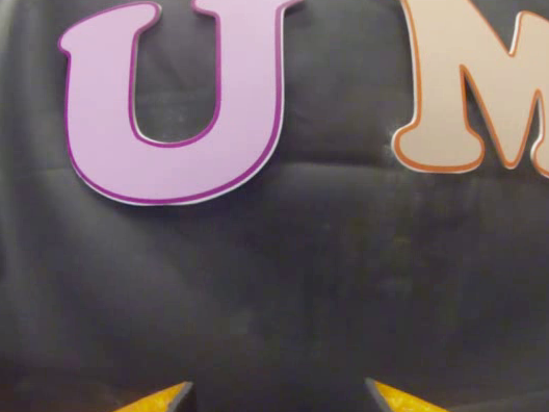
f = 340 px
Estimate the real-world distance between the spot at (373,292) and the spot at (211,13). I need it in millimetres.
398 mm
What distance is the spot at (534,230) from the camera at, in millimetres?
325 mm
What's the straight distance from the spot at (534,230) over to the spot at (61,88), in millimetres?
619 mm
